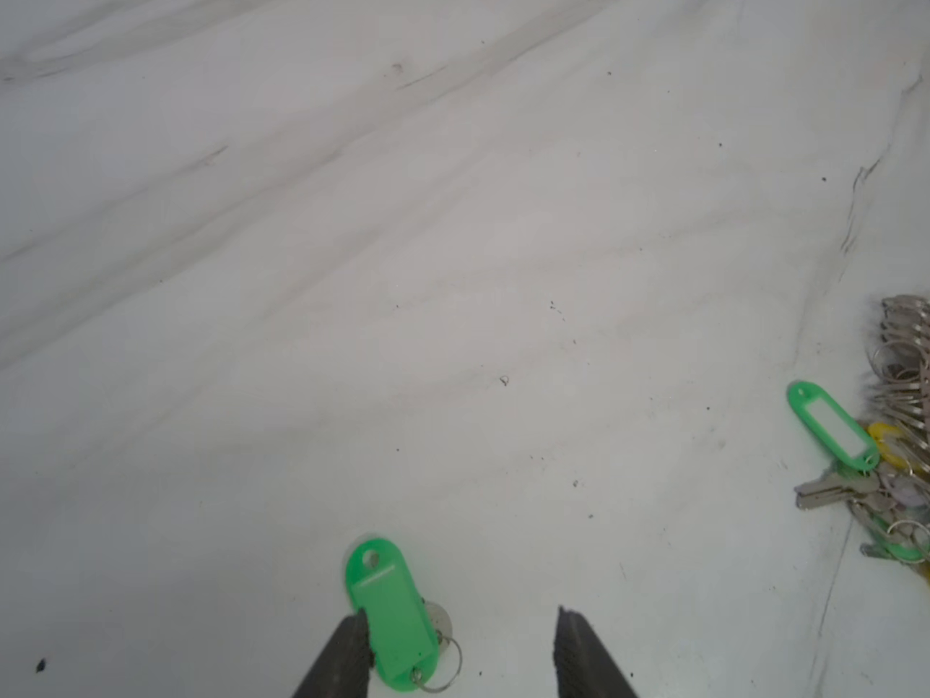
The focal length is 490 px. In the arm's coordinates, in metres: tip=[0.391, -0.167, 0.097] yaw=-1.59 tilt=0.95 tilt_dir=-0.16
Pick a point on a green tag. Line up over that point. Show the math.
Green tag: pixel (382, 591)
Spot straight below the gripper: (412, 642)
Gap right in the picture ≈ -0.011 m
Gap up in the picture ≈ 0.016 m
Picture right, in the arm's axes = (cos(yaw), sin(yaw)) = (cos(-1.59), sin(-1.59)) = (-0.019, -1.000)
Picture up, in the arm's axes = (-sin(yaw), cos(yaw)) = (1.000, -0.019)
Move = gap right * picture right + gap up * picture up = -0.011 * (-0.019, -1.000) + 0.016 * (1.000, -0.019) = (0.016, 0.011) m
Goal = tip + move = (0.391, -0.167) + (0.016, 0.011) = (0.407, -0.156) m
Distance to move = sqrt(0.016^2 + 0.011^2) = 0.019 m
Lined up before the move (within 0.02 m)? 0.019 < 0.02, so yes
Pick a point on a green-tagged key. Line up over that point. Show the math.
Green-tagged key: pixel (820, 413)
Spot straight below the gripper: (412, 642)
Gap right in the picture ≈ 0.205 m
Gap up in the picture ≈ 0.095 m
Picture right, in the arm's axes = (cos(yaw), sin(yaw)) = (cos(-1.59), sin(-1.59)) = (-0.019, -1.000)
Picture up, in the arm's axes = (-sin(yaw), cos(yaw)) = (1.000, -0.019)
Move = gap right * picture right + gap up * picture up = 0.205 * (-0.019, -1.000) + 0.095 * (1.000, -0.019) = (0.091, -0.207) m
Goal = tip + move = (0.391, -0.167) + (0.091, -0.207) = (0.482, -0.374) m
Distance to move = sqrt(0.091^2 + (-0.207)^2) = 0.226 m
Lined up before the move (within 0.02 m)? 0.226 >= 0.02, so no
